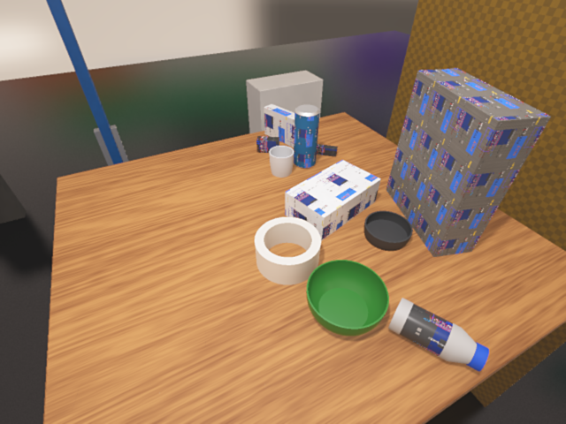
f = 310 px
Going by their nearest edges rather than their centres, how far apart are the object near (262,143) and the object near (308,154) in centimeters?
5 centimeters

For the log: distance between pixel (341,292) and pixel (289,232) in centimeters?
13 centimeters

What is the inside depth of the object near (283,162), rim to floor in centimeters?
5 centimeters

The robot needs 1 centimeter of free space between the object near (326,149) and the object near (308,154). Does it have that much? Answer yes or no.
Yes

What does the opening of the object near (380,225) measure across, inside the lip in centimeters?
8 centimeters

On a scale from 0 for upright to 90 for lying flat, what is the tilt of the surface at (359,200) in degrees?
0°

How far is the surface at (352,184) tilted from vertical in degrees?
90°

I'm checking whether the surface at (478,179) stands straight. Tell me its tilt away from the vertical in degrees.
0°

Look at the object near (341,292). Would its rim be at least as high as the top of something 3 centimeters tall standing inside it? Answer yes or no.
Yes

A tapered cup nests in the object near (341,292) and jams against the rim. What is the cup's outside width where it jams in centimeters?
11 centimeters

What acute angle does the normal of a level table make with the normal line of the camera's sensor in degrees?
49°

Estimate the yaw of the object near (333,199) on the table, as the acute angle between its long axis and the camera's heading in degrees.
47°

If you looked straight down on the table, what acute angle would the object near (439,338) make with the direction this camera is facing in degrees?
55°

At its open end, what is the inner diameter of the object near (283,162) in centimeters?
5 centimeters

